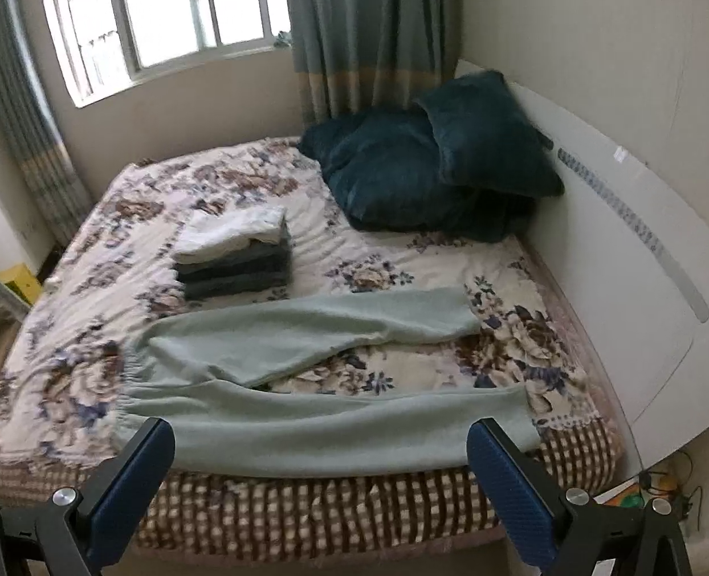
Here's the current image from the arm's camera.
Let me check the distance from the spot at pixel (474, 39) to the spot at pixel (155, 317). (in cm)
I'd say 182.6cm.
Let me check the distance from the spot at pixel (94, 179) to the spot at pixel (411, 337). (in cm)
I'd say 229.4cm.
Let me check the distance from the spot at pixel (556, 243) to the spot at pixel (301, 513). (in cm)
I'd say 105.0cm.
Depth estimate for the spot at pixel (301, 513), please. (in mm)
Around 528mm.
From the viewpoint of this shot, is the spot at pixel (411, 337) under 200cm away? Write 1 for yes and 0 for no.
1
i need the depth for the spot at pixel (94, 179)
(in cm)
About 183.1cm.
